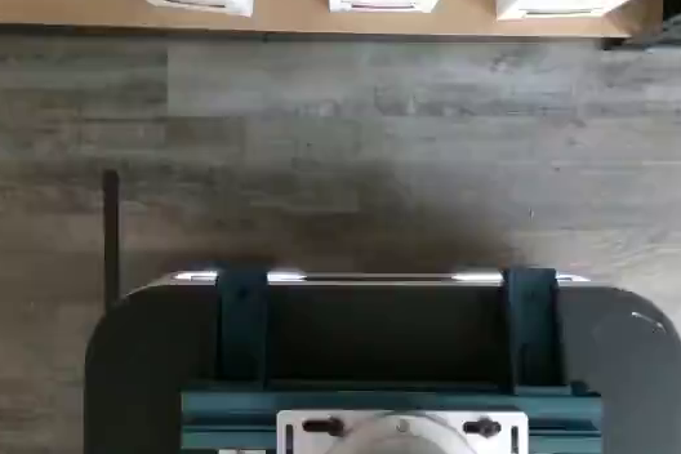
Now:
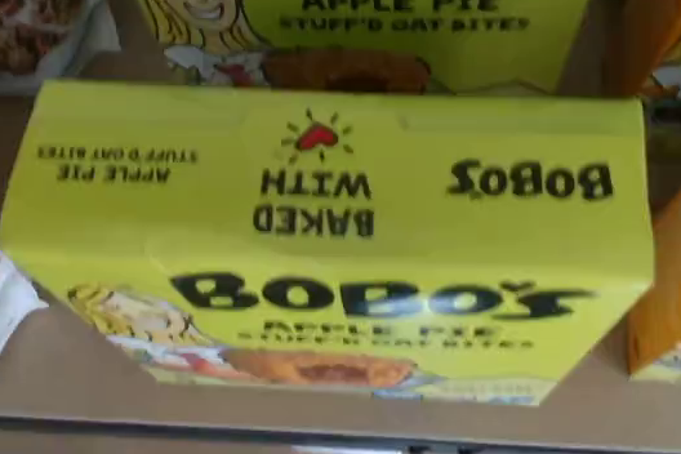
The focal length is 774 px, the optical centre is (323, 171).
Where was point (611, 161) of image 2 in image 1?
out of view
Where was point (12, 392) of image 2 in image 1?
out of view
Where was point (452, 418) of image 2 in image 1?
out of view
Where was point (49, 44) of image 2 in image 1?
out of view
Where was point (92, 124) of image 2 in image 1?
out of view
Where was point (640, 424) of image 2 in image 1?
out of view
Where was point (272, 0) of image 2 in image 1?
out of view
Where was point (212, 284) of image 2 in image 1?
out of view
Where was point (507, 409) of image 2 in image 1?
out of view
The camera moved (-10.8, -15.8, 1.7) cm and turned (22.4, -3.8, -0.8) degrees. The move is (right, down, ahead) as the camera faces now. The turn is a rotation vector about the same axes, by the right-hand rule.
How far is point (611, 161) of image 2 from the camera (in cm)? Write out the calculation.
Same point in image 1: out of view, so can't triangulate
Depth ≈ 18.5 cm
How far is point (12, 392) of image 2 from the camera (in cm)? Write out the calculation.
Same point in image 1: out of view, so can't triangulate
Depth ≈ 32.7 cm
